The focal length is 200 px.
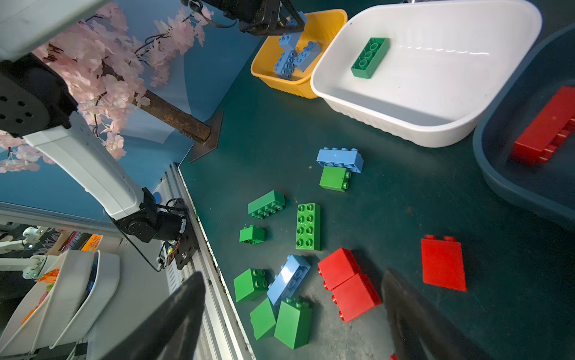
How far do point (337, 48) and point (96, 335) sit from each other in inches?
37.53

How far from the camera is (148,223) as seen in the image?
17.25 inches

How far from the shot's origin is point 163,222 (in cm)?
47.1

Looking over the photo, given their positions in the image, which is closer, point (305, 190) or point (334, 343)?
point (334, 343)

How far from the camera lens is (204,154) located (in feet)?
2.050

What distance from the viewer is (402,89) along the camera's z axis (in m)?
0.313

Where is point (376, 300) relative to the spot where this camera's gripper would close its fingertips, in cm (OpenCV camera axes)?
(9.5, 8.6, 12.3)

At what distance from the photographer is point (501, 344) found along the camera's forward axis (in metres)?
0.172

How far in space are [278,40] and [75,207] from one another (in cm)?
80.7

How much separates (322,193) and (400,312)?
9.91 inches

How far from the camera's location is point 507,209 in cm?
19.9

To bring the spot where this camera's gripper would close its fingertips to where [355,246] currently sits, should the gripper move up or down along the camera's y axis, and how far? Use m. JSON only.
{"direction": "down", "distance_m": 0.050}

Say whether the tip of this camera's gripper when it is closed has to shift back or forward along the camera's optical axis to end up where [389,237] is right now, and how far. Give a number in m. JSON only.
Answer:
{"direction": "forward", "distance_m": 0.156}

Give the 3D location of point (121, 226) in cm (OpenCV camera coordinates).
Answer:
(-34.5, 11.8, 41.5)

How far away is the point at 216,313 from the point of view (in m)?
0.366

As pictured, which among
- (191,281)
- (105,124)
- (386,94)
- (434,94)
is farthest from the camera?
(105,124)

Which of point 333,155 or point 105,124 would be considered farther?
point 105,124

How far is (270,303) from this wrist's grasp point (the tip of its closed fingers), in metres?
0.224

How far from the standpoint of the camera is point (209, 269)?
42.1 cm

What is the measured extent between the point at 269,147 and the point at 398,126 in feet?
0.911

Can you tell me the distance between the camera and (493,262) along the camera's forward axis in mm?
192

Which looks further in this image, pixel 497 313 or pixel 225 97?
pixel 225 97

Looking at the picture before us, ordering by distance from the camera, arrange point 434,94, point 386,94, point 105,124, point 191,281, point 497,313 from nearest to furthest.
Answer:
point 191,281 < point 497,313 < point 434,94 < point 386,94 < point 105,124

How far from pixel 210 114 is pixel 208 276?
0.515 meters

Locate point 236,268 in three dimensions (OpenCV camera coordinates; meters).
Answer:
(-0.098, 0.181, 0.378)

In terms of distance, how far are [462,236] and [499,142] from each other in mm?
101

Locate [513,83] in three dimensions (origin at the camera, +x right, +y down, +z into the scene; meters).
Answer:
(0.204, -0.068, 0.182)
